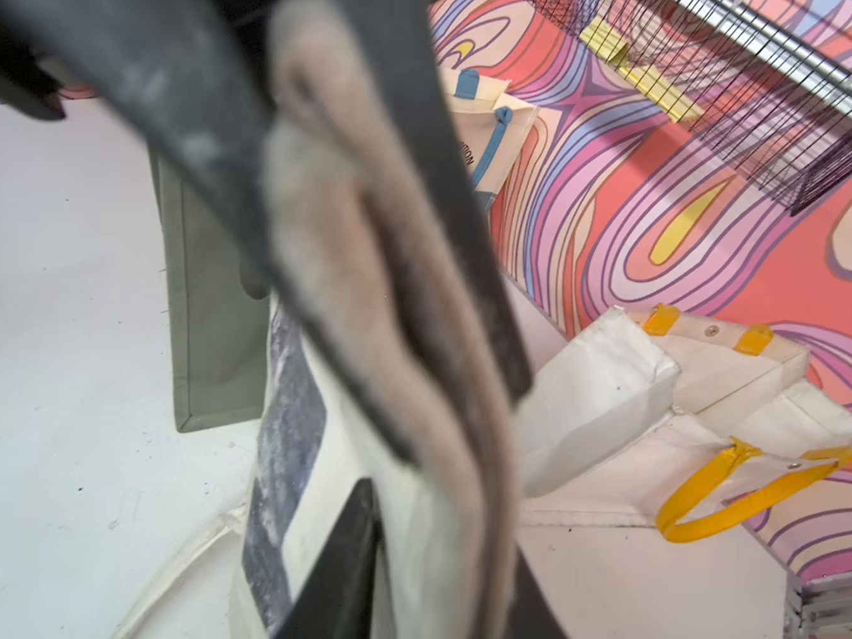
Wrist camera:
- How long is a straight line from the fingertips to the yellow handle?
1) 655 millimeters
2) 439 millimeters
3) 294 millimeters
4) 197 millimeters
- 2)
